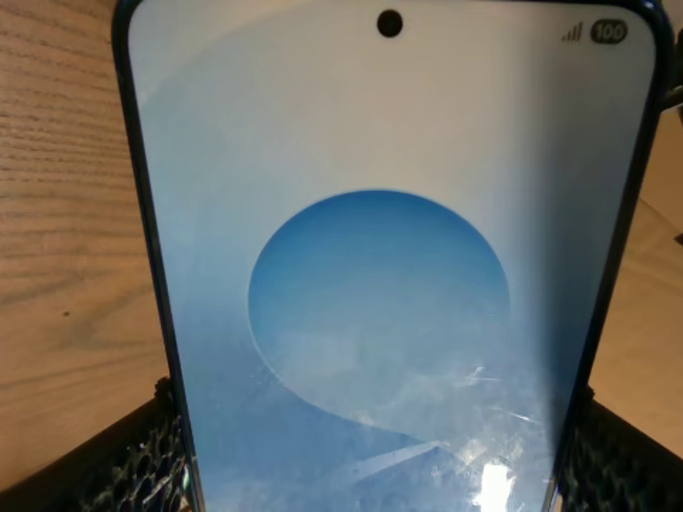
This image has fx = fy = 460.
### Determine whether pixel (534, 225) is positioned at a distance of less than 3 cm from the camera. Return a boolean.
false

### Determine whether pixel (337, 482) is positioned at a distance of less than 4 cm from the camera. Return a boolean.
false

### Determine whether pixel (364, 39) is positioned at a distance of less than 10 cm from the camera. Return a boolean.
true

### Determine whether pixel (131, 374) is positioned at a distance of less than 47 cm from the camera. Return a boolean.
true

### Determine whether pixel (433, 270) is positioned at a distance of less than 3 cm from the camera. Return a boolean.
false

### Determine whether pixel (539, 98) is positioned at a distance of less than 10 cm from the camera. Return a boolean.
true

